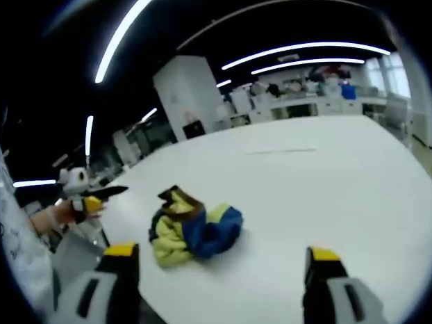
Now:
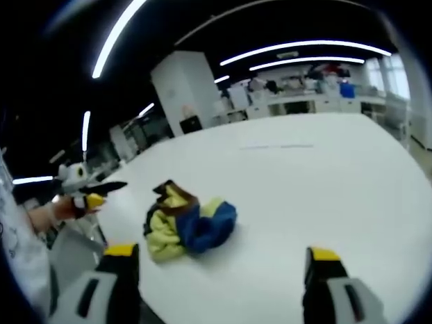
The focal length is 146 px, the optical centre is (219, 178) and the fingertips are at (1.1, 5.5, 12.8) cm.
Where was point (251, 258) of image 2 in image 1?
[257, 263]
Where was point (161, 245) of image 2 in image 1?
[167, 250]
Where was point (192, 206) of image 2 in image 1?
[198, 211]
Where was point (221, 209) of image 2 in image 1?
[227, 215]
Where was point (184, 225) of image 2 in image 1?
[191, 231]
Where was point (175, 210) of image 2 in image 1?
[181, 216]
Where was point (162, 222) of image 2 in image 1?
[168, 228]
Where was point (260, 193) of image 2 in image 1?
[265, 198]
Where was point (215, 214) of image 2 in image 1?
[221, 219]
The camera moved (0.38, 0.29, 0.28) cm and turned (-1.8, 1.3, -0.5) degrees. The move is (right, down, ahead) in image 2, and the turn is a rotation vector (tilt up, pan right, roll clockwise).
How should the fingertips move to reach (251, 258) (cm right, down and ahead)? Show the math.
Match in image 1: (257, 263)
Lens distortion: too large to triangulate
Depth ≈ 19.2 cm
Right of the camera ≈ 4.9 cm
Down from the camera ≈ 12.0 cm
From the fingertips = (right, down, depth) - fingertips = (4.9, 12.0, 19.2) - (1.1, 5.5, 12.8) = (3.8, 6.5, 6.4) cm
Would the fingertips close on that exact spot? no
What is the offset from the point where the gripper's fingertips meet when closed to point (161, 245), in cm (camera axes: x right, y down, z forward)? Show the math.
Match in image 1: (167, 250)
Lens distortion: too large to triangulate
Depth ≈ 22.8 cm
Right of the camera ≈ -10.4 cm
Down from the camera ≈ 12.0 cm
From the fingertips = (right, down, depth) - fingertips = (-10.4, 12.0, 22.8) - (1.1, 5.5, 12.8) = (-11.5, 6.5, 10.0) cm
Would the fingertips close on that exact spot? no
